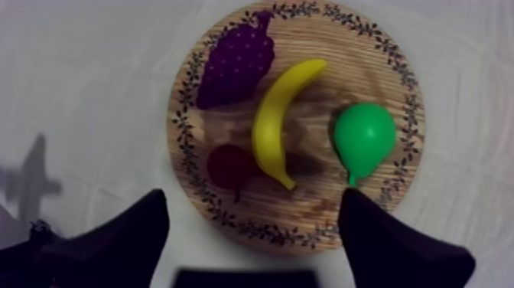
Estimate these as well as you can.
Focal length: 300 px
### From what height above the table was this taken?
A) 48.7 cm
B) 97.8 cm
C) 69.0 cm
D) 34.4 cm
D

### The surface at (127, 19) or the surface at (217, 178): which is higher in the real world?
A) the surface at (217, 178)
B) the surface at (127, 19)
A

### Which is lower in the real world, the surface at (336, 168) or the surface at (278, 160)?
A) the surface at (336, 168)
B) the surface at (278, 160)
A

